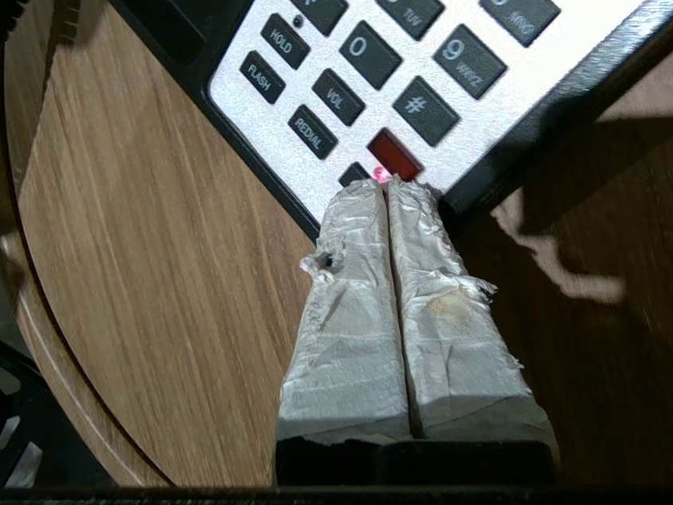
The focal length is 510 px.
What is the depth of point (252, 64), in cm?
15.1
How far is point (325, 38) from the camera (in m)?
0.14
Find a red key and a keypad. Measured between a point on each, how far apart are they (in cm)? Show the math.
Red key: at (395, 156), depth: about 13.4 cm
Keypad: at (401, 51), depth: about 12.8 cm
Offset in the image plane: about 2.6 cm
Depth offset = 13.4 - 12.8 = 0.6 cm
Straight-line distance = sqrt(offset in the image plane^2 + depth offset^2) = sqrt(2.6^2 + 0.6^2) = 2.7 cm
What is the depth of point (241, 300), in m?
0.20
